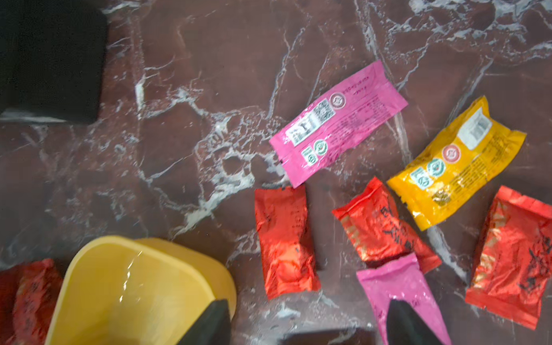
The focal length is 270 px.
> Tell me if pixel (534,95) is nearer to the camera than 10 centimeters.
no
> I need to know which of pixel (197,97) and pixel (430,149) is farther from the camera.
pixel (197,97)
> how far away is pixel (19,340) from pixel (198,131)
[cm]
29.7 centimeters
